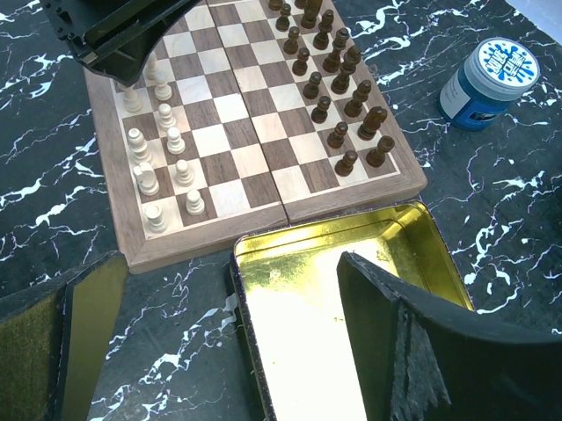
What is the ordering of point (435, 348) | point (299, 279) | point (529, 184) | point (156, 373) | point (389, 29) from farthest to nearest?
point (389, 29), point (529, 184), point (299, 279), point (156, 373), point (435, 348)

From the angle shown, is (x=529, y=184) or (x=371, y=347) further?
(x=529, y=184)

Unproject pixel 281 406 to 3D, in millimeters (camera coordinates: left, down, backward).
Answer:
(0, 154, -298)

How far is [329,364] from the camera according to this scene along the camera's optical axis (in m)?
0.31

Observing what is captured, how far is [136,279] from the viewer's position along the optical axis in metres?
0.32

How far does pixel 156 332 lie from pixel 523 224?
1.210 ft

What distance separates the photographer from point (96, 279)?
0.11m

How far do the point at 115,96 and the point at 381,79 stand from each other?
292 mm

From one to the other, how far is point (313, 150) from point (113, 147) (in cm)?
18.6

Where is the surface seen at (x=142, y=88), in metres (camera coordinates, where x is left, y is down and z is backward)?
(0.137, -0.120, -0.366)

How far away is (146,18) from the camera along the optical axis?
0.24m

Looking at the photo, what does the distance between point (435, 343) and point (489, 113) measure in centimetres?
40.1

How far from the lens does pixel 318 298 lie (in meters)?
0.33

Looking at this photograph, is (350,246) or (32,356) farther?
(350,246)

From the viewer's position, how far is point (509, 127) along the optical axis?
1.471 ft

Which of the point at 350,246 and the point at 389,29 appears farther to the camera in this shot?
the point at 389,29

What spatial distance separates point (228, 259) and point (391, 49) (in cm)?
32.5

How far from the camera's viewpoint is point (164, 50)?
15.21 inches

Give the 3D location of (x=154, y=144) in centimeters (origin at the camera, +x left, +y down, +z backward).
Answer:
(11.7, -6.1, -34.4)

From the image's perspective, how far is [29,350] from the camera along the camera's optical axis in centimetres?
7.8

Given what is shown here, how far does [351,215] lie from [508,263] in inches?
7.01

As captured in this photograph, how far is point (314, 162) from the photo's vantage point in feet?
1.19

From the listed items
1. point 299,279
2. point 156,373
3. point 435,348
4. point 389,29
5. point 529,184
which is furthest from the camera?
point 389,29
